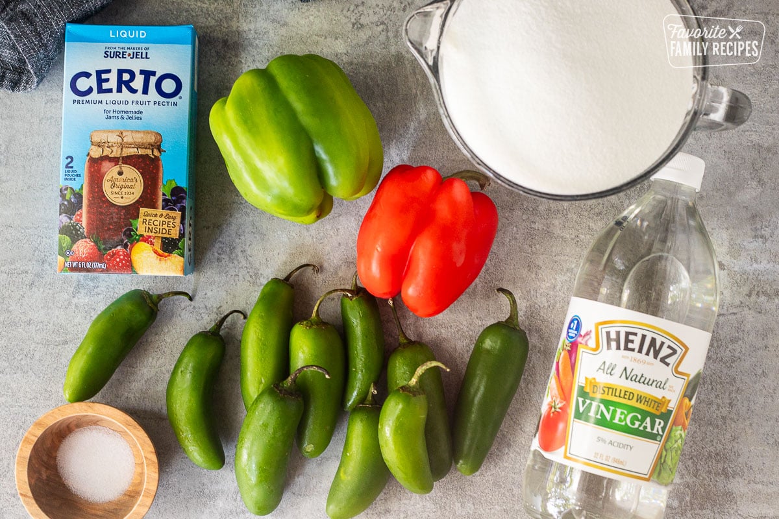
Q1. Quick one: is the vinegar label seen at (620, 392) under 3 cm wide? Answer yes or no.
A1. no

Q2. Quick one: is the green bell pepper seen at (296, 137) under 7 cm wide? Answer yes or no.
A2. no

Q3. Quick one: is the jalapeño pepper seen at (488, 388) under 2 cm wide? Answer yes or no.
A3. no

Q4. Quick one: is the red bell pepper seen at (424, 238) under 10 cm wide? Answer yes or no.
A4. yes

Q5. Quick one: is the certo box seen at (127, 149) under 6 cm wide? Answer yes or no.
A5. no

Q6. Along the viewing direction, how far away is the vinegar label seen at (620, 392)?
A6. Around 443 mm.

